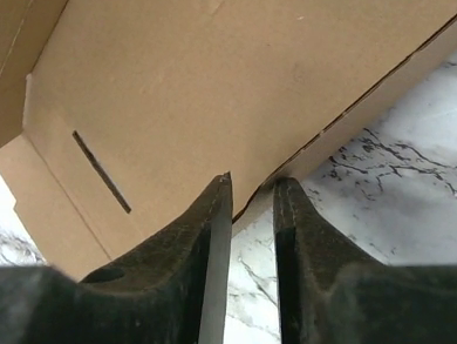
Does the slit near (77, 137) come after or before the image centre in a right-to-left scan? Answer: after
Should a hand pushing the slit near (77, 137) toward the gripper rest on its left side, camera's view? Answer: yes
